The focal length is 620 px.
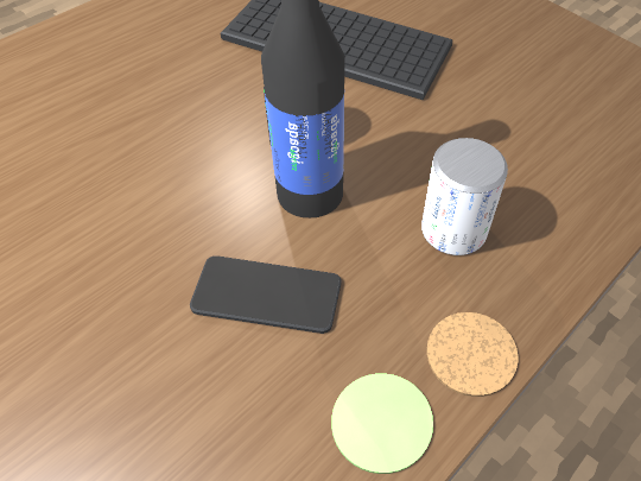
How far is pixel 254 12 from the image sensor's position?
0.902m

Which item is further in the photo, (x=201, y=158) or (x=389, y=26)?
(x=389, y=26)

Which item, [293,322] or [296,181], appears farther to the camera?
[296,181]

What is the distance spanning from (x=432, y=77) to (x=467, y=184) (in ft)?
0.974

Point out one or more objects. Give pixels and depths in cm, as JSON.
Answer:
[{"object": "phone", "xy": [266, 295], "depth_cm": 62.6}, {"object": "keyboard", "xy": [361, 42], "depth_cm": 86.0}, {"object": "coaster", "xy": [471, 354], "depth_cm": 58.5}, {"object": "can", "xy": [463, 195], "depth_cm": 57.9}]

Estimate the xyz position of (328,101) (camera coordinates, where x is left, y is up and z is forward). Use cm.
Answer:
(-0.7, 12.8, 57.0)

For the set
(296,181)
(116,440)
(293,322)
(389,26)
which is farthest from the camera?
(389,26)

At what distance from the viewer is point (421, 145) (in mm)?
761

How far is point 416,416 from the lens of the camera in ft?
1.804

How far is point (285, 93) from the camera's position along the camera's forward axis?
1.832ft

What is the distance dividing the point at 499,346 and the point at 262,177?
33.2cm

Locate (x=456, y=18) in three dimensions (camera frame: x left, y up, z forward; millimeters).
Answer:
(-206, 337, 922)

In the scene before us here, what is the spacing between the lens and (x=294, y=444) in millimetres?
543

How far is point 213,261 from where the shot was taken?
2.140 feet

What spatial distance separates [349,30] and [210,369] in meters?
0.527

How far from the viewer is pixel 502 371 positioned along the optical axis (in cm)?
57.3

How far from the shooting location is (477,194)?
1.886ft

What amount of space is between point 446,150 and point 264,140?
258 mm
